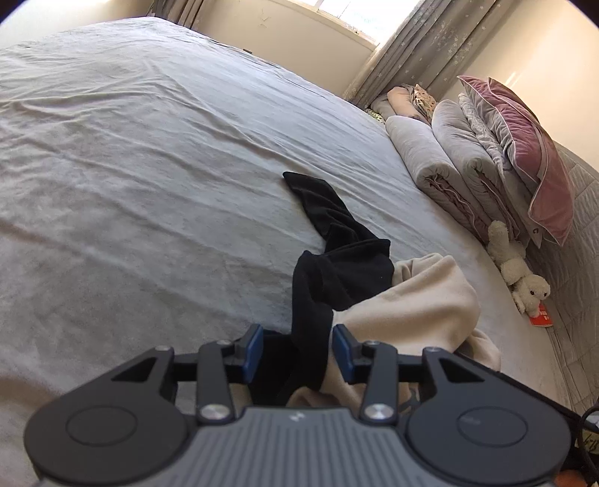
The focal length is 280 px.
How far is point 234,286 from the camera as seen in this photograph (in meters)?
0.229

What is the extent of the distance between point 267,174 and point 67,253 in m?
0.279

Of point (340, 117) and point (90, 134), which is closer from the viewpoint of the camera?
point (90, 134)

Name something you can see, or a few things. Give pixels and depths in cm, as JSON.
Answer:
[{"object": "plush toy", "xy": [524, 277], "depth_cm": 66.5}, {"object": "bed", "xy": [149, 157], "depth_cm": 27.6}, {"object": "black garment", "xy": [337, 232], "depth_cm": 33.3}, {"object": "pink pillow", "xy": [524, 150], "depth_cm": 52.7}]

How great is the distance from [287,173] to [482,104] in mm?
926

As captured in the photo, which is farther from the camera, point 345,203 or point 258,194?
point 345,203

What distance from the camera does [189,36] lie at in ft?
2.936

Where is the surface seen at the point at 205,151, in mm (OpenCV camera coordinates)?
(-124, -149, 338)

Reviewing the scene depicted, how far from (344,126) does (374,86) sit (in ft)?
5.261

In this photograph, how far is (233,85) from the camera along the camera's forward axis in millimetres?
595

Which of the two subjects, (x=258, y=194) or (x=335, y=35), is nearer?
(x=258, y=194)

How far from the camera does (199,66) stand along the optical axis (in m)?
0.606

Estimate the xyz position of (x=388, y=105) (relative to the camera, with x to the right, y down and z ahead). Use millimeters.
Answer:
(702, -1238, 1861)

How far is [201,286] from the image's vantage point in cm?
21.3

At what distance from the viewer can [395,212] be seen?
0.526 m

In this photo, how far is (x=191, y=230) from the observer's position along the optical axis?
0.244 metres

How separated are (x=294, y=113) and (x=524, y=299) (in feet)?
2.778

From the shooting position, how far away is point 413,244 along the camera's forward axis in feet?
1.574
